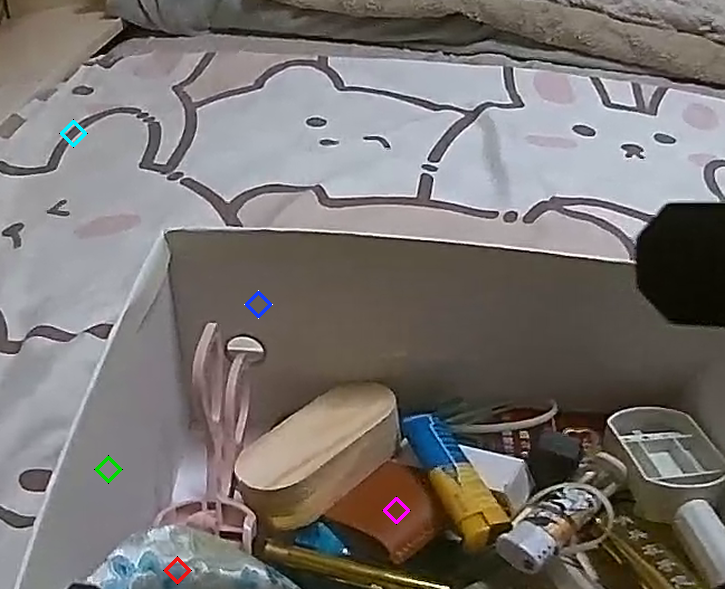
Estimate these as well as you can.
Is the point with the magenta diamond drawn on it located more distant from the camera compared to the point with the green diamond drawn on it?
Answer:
yes
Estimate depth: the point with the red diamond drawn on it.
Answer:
about 190 millimeters
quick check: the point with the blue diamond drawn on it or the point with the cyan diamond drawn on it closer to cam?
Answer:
the point with the blue diamond drawn on it
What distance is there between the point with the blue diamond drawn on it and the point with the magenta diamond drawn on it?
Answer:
about 109 millimeters
